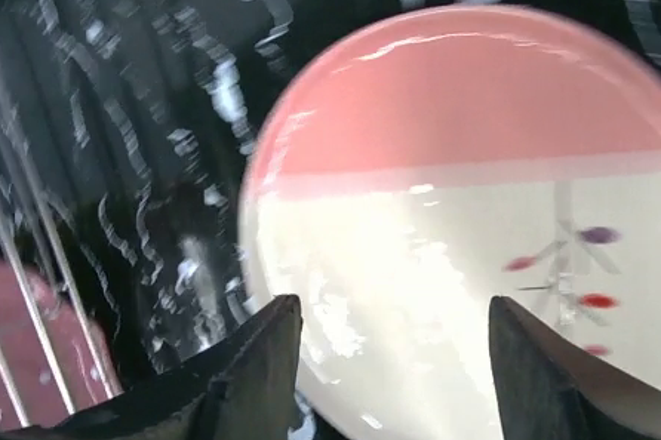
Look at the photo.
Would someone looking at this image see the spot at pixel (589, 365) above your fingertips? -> no
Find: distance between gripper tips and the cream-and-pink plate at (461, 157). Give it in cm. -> 10.6
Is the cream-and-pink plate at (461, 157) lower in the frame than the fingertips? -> no
